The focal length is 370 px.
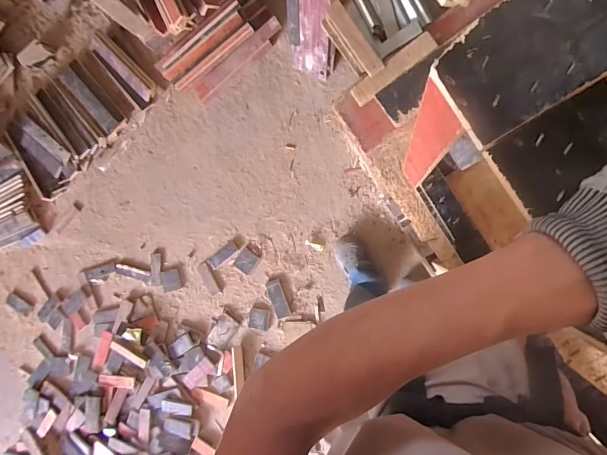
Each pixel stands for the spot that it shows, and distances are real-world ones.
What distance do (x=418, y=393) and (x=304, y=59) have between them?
1323 mm

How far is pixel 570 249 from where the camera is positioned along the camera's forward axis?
0.701 feet

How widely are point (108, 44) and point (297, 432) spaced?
5.998 ft

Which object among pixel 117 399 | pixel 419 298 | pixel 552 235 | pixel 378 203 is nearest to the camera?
pixel 552 235

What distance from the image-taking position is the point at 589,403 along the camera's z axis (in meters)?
0.564

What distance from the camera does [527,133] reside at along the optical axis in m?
0.259

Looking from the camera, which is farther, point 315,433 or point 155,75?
point 155,75

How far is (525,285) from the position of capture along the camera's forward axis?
21.9 cm

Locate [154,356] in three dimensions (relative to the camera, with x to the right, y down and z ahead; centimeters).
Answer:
(-63.5, 55.0, 157.8)

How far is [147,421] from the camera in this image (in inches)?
62.93

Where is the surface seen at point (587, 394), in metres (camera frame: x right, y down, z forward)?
(0.441, 0.259, 0.569)

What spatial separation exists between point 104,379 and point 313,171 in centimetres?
125.1

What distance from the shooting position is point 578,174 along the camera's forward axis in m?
0.252

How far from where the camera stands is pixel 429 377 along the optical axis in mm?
447

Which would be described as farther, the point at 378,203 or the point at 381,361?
the point at 378,203

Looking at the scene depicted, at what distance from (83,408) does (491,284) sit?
6.102 feet

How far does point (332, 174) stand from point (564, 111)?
4.078 ft

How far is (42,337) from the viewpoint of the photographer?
1592 mm

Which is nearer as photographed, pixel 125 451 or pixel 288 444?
pixel 288 444

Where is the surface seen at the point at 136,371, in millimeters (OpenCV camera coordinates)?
(-714, 617, 1583)

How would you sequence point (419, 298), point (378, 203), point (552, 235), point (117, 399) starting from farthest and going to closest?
point (117, 399) → point (378, 203) → point (419, 298) → point (552, 235)

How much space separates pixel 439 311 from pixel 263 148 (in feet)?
4.550

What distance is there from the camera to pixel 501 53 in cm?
26.0
